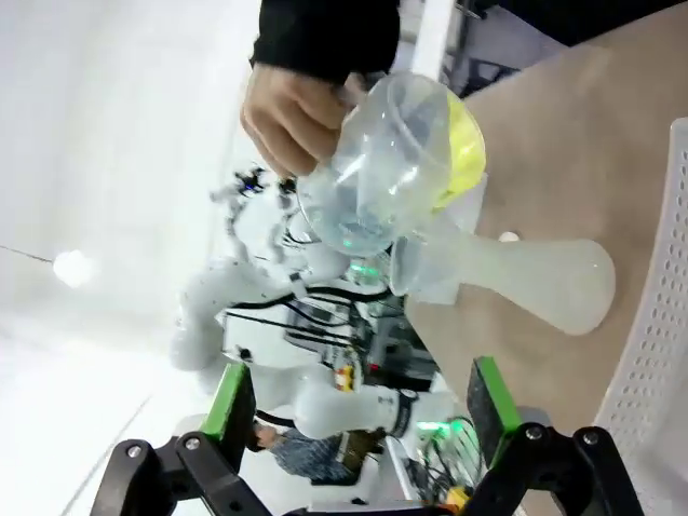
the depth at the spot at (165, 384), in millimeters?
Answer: 3957 mm
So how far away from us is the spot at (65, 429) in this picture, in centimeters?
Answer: 261.2 cm
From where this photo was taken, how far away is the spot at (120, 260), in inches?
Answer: 180.3 in
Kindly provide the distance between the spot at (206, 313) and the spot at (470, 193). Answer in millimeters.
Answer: 609 mm
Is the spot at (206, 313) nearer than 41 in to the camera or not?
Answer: yes
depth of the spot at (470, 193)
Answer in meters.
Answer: 0.707 m
